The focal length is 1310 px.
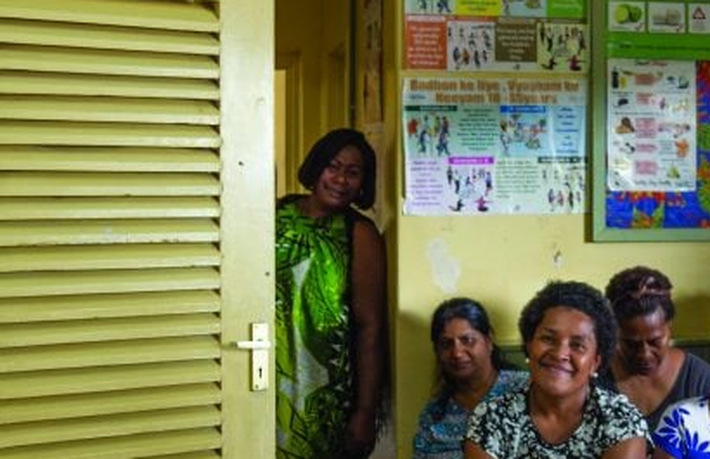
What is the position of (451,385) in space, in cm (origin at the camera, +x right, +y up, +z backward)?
(25, -41, -337)

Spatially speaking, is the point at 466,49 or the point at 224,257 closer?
the point at 224,257

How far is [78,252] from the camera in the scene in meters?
2.46

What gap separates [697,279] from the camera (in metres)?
3.72

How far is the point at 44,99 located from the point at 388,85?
145 cm

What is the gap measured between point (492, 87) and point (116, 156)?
1.41 meters

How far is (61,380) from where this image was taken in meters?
2.43

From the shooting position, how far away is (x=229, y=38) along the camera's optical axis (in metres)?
2.59

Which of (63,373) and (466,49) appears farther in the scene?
(466,49)

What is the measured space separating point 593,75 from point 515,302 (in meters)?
0.67

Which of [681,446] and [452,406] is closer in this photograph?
[681,446]

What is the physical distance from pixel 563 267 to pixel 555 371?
1.00 metres

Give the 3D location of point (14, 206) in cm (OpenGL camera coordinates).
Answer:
(-61, 4, -242)

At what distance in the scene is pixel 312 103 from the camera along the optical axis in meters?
5.62

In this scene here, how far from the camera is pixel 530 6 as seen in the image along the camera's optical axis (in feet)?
11.9

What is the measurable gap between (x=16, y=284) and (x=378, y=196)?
1.64 metres

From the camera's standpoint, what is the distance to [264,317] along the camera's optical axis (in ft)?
8.52

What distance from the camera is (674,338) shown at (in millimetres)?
3684

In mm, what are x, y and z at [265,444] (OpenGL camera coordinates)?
(-177, -429, -2604)

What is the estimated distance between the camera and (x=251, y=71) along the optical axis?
8.54ft

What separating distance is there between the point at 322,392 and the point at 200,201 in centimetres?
126
